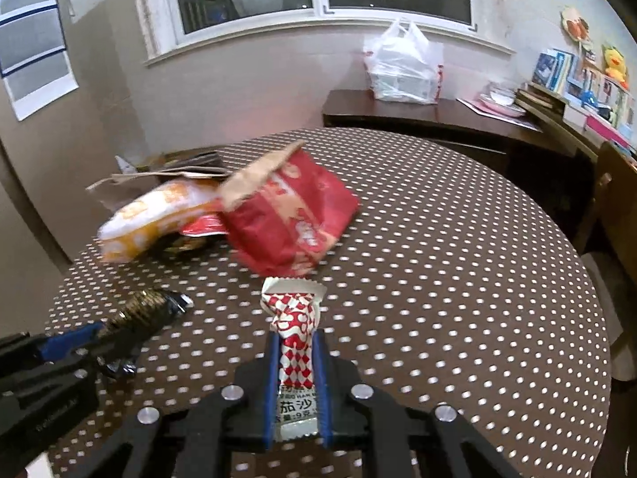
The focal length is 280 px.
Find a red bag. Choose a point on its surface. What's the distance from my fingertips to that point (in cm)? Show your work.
Where the fingertips would meet: at (293, 347), depth ~ 12.9 cm
Red bag: at (284, 212), depth ~ 18.1 cm
Ahead = object depth - fingertip depth = 18.1 - 12.9 = 5.2 cm
Right of the fingertips ~ -0.6 cm
Down from the fingertips ~ -7.6 cm
Distance = sqrt(ahead**2 + right**2 + down**2) = sqrt(5.2**2 + (-0.6)**2 + (-7.6)**2) = 9.2 cm
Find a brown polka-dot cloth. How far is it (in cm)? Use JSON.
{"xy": [459, 297], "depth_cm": 16.8}
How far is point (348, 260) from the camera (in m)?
0.205
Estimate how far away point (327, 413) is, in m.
0.071
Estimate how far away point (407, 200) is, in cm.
24.9
